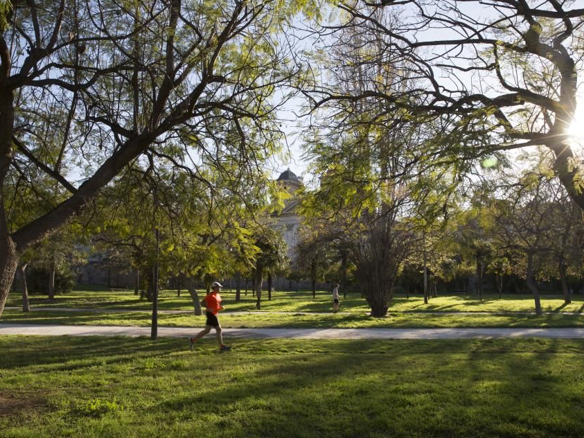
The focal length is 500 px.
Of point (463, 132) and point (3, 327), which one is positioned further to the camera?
point (3, 327)

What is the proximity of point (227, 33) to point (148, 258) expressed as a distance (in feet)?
20.8

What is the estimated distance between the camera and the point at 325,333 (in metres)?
14.8

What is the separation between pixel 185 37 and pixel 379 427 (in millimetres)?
5673

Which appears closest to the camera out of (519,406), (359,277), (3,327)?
(519,406)

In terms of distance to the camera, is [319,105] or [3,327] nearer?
[319,105]

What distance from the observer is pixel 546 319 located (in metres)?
20.2

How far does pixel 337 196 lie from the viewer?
21.6 ft

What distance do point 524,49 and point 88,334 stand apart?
1318 centimetres

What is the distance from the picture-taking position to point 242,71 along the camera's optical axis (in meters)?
7.29

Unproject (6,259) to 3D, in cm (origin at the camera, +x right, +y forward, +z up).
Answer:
(-337, 589, -48)

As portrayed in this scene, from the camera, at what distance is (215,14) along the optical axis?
6453 millimetres

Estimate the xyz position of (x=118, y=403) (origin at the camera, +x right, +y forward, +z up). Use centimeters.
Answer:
(-220, 635, -234)

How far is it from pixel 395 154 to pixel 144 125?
13.4ft

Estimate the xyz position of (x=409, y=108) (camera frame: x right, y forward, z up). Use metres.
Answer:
(1.41, 6.03, 1.32)

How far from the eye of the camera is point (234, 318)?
20627mm

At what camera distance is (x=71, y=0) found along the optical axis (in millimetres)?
6910

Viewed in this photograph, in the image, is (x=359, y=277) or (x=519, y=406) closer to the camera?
(x=519, y=406)

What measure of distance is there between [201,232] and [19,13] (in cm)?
444

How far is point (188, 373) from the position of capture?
8.31 metres

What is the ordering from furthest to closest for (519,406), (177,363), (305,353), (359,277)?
(359,277), (305,353), (177,363), (519,406)

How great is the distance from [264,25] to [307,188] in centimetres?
231

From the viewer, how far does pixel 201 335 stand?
11388 mm
